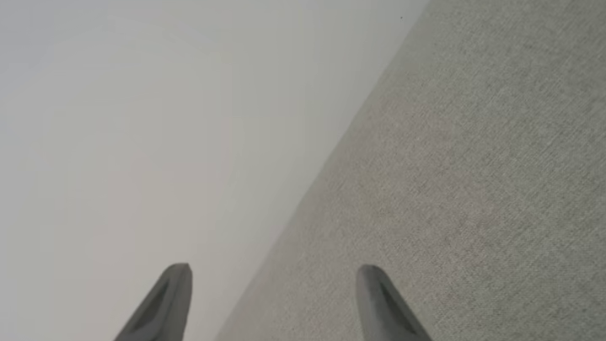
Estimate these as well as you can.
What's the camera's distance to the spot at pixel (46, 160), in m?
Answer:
0.574
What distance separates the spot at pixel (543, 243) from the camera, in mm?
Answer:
172
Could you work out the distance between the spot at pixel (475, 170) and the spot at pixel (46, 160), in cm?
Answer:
57.6
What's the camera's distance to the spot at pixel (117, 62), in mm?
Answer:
533
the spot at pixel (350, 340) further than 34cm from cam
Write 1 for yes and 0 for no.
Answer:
0
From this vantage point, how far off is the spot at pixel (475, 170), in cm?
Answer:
22.1
